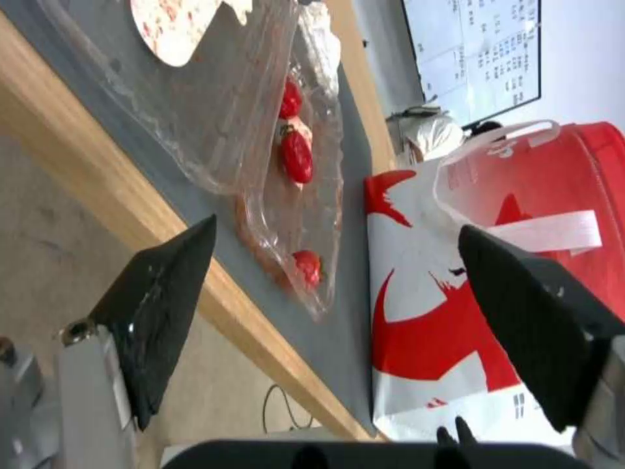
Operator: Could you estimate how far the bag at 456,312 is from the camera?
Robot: 33.5 cm
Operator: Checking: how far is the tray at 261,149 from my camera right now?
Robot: 18.9 cm
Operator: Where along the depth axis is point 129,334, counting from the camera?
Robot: 7.3 cm
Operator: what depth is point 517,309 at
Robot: 9.5 cm
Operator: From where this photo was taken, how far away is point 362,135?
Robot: 56.4 cm
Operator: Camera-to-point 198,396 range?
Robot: 104.5 cm
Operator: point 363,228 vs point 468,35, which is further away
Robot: Point 468,35
